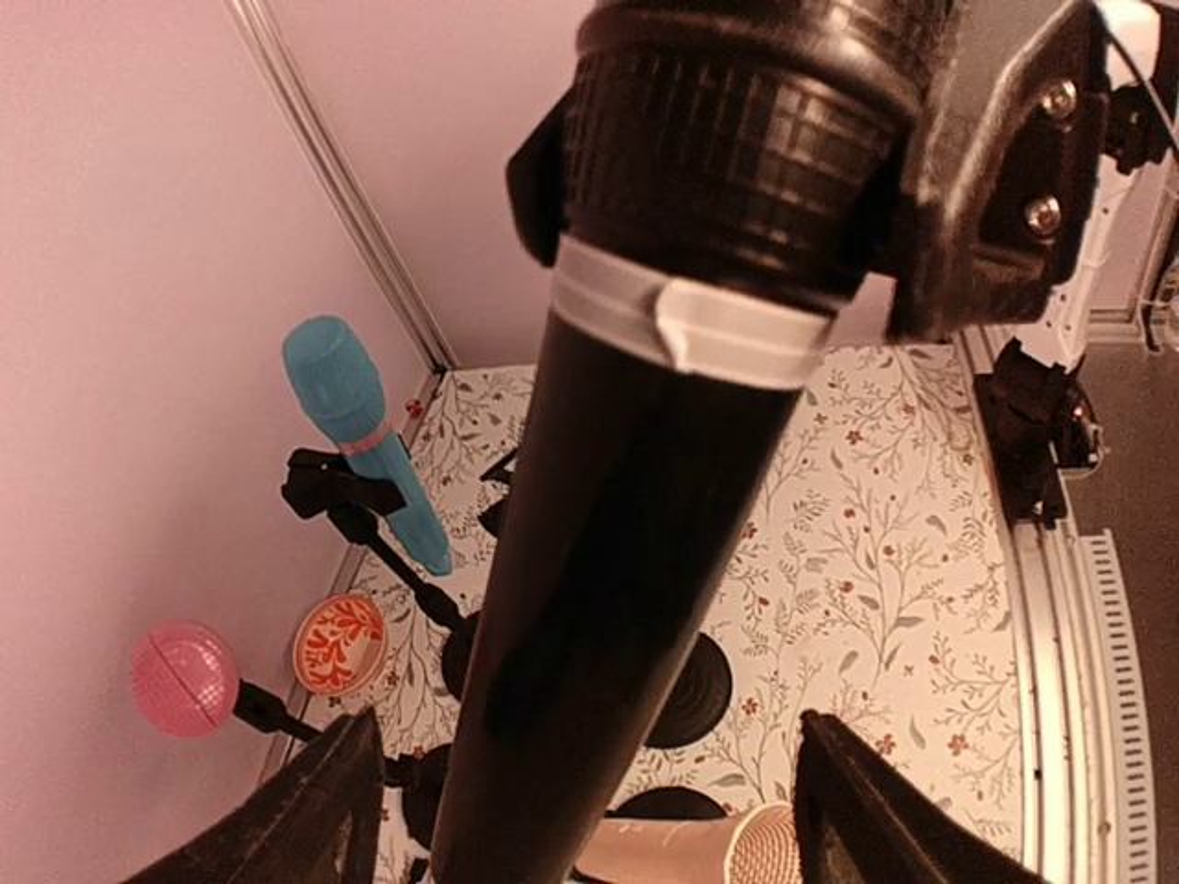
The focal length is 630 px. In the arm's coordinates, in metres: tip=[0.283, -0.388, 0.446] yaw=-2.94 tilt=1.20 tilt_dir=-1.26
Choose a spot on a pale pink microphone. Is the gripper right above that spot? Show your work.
Pale pink microphone: at (747, 848)
Where the gripper would land: (586, 751)
Error right in the picture ≈ 0.021 m
Error up in the picture ≈ -0.009 m
Picture right, in the arm's axes = (cos(yaw), sin(yaw)) = (cos(-2.94), sin(-2.94)) = (-0.980, -0.200)
Picture up, in the arm's axes = (-sin(yaw), cos(yaw)) = (0.200, -0.980)
Move = error right * picture right + error up * picture up = 0.021 * (-0.980, -0.200) + (-0.009) * (0.200, -0.980) = (-0.022, 0.005) m
Goal = tip + move = (0.283, -0.388) + (-0.022, 0.005) = (0.261, -0.383) m
Distance to move = sqrt((-0.022)^2 + 0.005^2) = 0.023 m
Lined up (within 0.02 m)? 0.023 >= 0.02, so no
